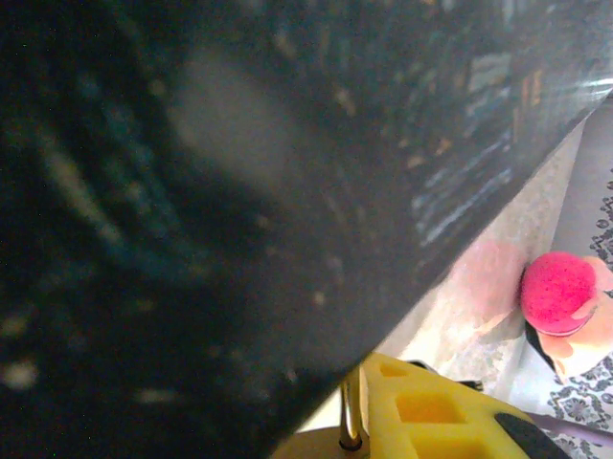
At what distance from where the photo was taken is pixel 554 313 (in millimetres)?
391

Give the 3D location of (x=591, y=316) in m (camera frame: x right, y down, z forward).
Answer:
(0.323, 0.094, 0.413)

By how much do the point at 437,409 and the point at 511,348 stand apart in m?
0.478

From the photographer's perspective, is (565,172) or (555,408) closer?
(565,172)

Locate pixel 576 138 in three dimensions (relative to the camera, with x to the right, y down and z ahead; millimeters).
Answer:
(373, -128, 503)

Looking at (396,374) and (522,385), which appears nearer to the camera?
(396,374)

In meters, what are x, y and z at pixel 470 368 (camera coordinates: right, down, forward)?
(0.162, 0.129, 0.355)

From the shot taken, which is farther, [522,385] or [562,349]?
[522,385]

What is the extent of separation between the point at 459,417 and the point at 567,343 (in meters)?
0.451

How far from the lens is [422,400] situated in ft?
0.235

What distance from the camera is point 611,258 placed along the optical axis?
53.8 centimetres

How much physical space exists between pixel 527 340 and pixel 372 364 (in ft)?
1.790

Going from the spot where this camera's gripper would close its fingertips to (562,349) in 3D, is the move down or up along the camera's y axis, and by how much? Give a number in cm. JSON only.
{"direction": "down", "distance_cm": 9.5}

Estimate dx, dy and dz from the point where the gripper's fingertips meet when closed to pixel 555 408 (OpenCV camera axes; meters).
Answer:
(0.369, 0.222, 0.446)

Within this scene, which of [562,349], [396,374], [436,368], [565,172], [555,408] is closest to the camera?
[396,374]

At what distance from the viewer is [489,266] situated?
0.335m

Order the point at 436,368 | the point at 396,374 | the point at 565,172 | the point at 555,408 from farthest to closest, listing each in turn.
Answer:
the point at 555,408
the point at 565,172
the point at 436,368
the point at 396,374

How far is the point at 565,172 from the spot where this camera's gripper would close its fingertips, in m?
0.543

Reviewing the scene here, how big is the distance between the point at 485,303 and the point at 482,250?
65 mm

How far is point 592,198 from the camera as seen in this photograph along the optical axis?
56.9 centimetres

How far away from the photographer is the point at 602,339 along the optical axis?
42.3 cm

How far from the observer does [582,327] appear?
415mm

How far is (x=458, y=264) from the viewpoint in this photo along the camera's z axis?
27.7cm

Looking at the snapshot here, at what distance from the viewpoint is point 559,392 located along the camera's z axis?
541 mm

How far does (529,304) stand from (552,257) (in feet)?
0.189

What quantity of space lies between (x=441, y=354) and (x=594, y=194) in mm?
465
